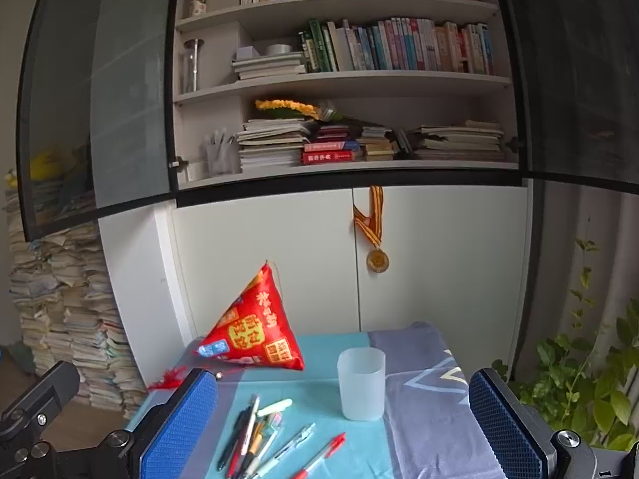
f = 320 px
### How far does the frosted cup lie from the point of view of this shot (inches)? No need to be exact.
roughly 19in

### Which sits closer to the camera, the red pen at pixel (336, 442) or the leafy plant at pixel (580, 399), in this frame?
the red pen

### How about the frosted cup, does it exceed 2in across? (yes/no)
yes

